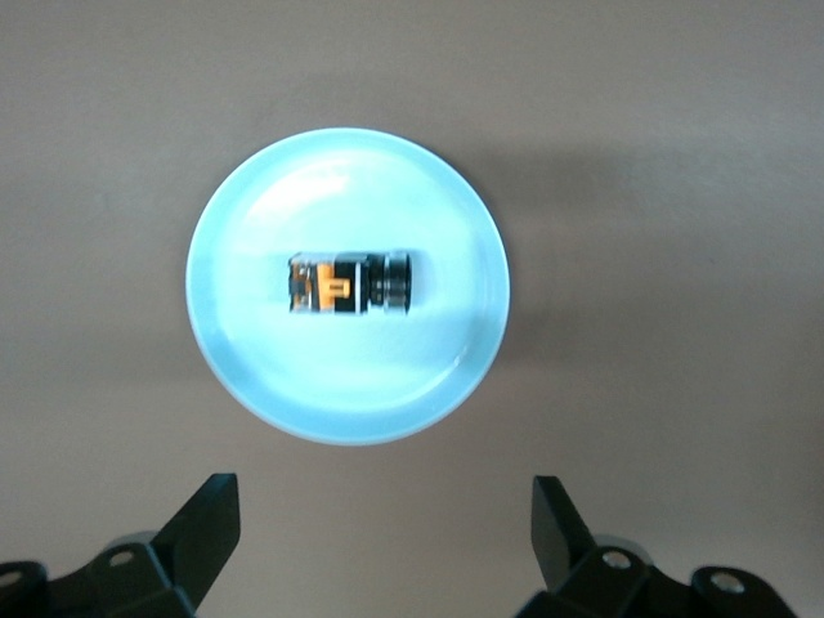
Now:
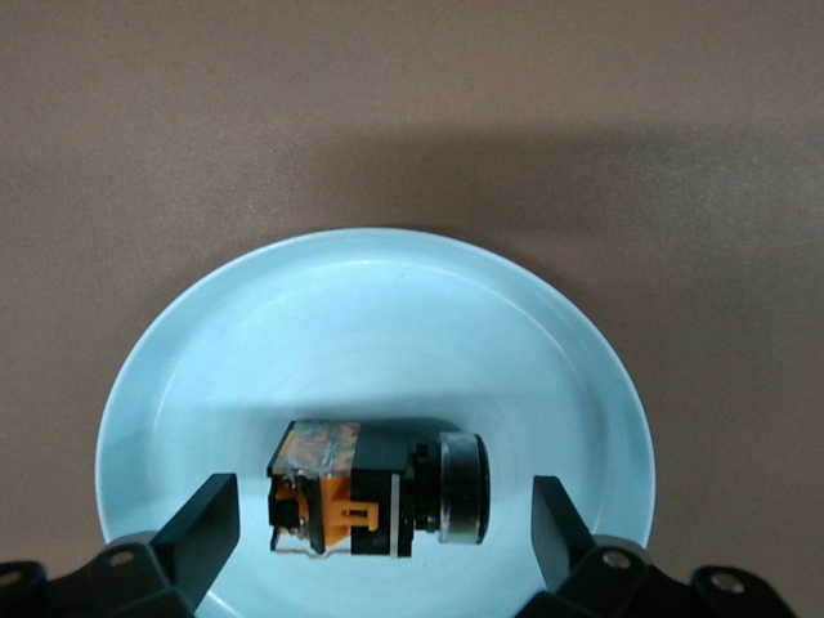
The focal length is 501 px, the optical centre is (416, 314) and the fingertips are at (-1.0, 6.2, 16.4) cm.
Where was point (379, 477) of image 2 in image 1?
[349, 265]
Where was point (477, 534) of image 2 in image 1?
[404, 304]
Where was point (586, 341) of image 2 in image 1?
[475, 208]
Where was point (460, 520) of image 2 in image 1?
[394, 294]
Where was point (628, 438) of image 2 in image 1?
[496, 267]
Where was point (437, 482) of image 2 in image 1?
[382, 274]
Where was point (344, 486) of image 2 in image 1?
[330, 271]
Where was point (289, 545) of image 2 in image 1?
[300, 308]
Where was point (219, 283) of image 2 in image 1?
[257, 164]
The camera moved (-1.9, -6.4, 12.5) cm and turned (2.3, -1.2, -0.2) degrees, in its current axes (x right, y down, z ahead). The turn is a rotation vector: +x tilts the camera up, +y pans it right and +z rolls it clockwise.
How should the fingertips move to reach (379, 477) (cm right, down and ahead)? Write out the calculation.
Same point in image 1: (349, 265)
Lens distortion: small
Without the rotation = (349, 265) rotated by (-2.3, 1.2, 0.2) degrees = (360, 285)
Disparity in y = 285 − 477 = -192 px
Pixels from centre = 285 − 314 = -29 px
Depth = (focal length × move down − pixels from centre × move ahead) / disparity = (501 × (-6.4) − (-29) × 12.5) / (-192) = (-3206.4 − (-362.5)) / (-192) = -2843.9 / (-192) = 14.8 cm
Right of the camera = (x − centre x) × depth / focal length = (379 − 416) × 14.8 / 501 = -1.1 cm
Down from the camera = (y − centre y) × depth / focal length = (477 − 314) × 14.8 / 501 = 4.8 cm
Offset = (right, down, depth) − fingertips = (-1.1, 4.8, 14.8) − (-1.0, 6.2, 16.4) = (-0.1, -1.4, -1.6) cm
Would the fingertips close on that exact spot? maybe
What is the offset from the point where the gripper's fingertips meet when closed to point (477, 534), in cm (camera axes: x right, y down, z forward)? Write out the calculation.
Same point in image 1: (404, 304)
Lens distortion: small
Without the rotation = (404, 304) rotated by (-2.3, 1.2, 0.2) degrees = (414, 324)
Disparity in y = 324 − 534 = -210 px
Pixels from centre = 324 − 314 = 10 px
Depth = (focal length × move down − pixels from centre × move ahead) / disparity = (501 × (-6.4) − 10 × 12.5) / (-210) = (-3206.4 − 125) / (-210) = -3331.4 / (-210) = 15.9 cm
Right of the camera = (x − centre x) × depth / focal length = (477 − 416) × 15.9 / 501 = 1.9 cm
Down from the camera = (y − centre y) × depth / focal length = (534 − 314) × 15.9 / 501 = 7.0 cm
Offset = (right, down, depth) − fingertips = (1.9, 7.0, 15.9) − (-1.0, 6.2, 16.4) = (2.9, 0.8, -0.5) cm
Would the fingertips close on that exact spot? maybe
